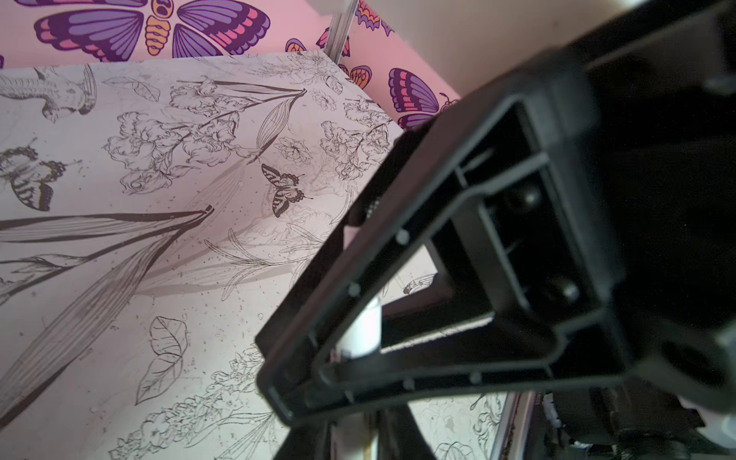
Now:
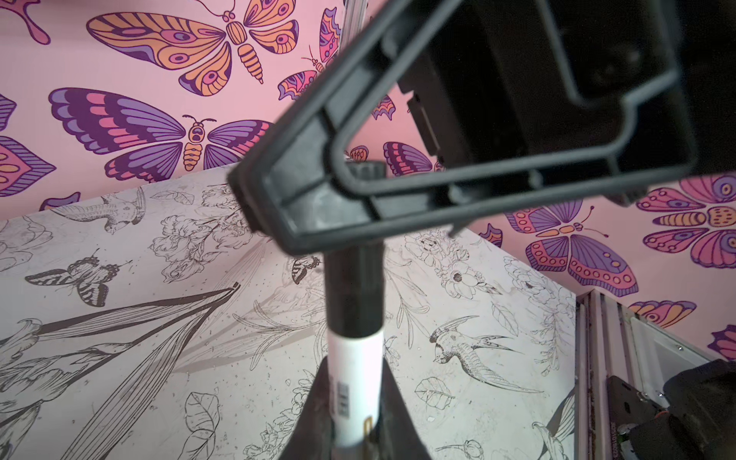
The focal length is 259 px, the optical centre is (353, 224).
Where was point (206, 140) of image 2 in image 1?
[175, 18]
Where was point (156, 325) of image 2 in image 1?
[114, 241]
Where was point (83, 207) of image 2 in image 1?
[10, 78]
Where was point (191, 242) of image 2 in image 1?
[157, 150]
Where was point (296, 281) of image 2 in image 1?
[276, 213]
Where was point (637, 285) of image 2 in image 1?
hidden
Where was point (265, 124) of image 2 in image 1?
[253, 11]
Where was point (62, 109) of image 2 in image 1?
out of view
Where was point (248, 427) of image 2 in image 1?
[217, 355]
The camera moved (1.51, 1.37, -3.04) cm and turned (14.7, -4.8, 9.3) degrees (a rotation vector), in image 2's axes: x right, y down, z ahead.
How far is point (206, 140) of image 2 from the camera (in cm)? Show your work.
Match in image 1: (175, 18)
Lens distortion: small, but non-square pixels can throw off triangulation
Depth ≈ 52.3 cm
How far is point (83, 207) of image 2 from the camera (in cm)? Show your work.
Match in image 1: (10, 78)
Lens distortion: small, but non-square pixels can throw off triangulation
Depth ≈ 39.4 cm
